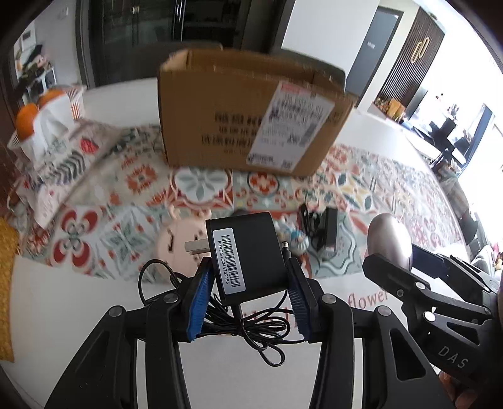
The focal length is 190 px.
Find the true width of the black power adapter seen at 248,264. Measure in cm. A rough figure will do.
I'd say 4 cm.
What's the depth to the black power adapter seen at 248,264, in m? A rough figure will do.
Looks like 0.11 m.
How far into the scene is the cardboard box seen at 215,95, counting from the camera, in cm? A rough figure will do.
It's roughly 18 cm from the lens.
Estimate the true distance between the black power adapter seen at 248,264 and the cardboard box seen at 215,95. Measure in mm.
That's roughly 177 mm.
